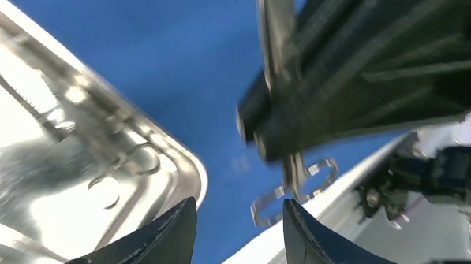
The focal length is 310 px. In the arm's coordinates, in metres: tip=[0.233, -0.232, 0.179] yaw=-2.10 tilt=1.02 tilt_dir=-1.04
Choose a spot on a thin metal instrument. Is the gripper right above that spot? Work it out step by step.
Thin metal instrument: at (276, 3)
Going straight down, the gripper lands at: (134, 179)
Error right in the picture ~ -0.023 m, after correcting for the viewing angle (in raw pixels, the point is right of the landing spot)
Error up in the picture ~ 0.070 m
Picture right, in the arm's axes = (cos(yaw), sin(yaw)) = (cos(-2.10), sin(-2.10)) = (-0.505, -0.863)
Picture up, in the arm's axes = (-sin(yaw), cos(yaw)) = (0.863, -0.505)
Move = error right * picture right + error up * picture up = -0.023 * (-0.505, -0.863) + 0.070 * (0.863, -0.505) = (0.072, -0.016) m
New position = tip + move = (0.233, -0.232) + (0.072, -0.016) = (0.305, -0.248) m
Length of the move = sqrt(0.072**2 + (-0.016)**2) = 0.074 m
Lined up (within 0.02 m)? 0.074 >= 0.02, so no
